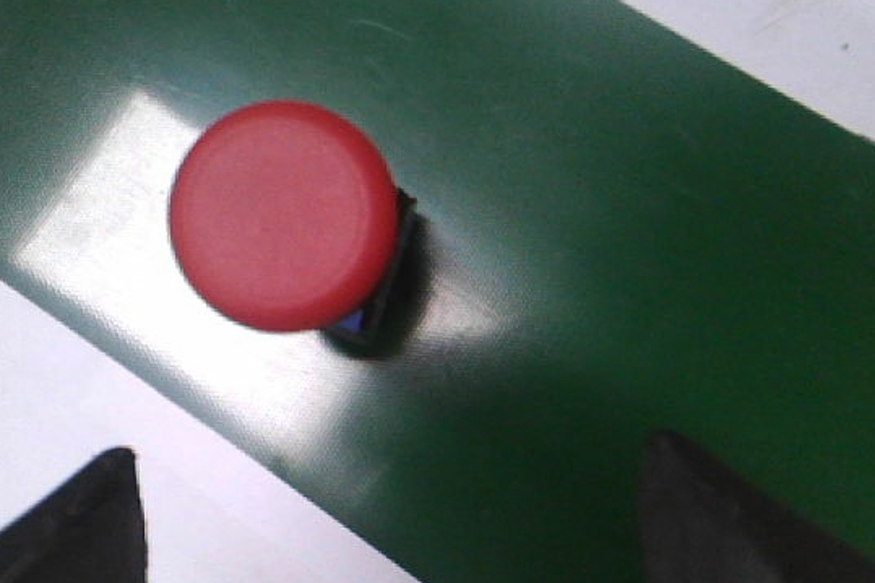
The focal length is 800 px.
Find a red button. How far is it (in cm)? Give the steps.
Position in the image: (284, 197)
Endpoints: (283, 101), (283, 330)
Apparent size = 330 - 101 = 229 px
Actual size ~ 3.5 cm
Distance = focal length * actual size / apparent size = 800 * 3.5 / 229 = 12.2 cm
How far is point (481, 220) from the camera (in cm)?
20.1
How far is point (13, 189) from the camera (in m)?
0.213
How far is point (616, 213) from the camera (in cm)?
19.9
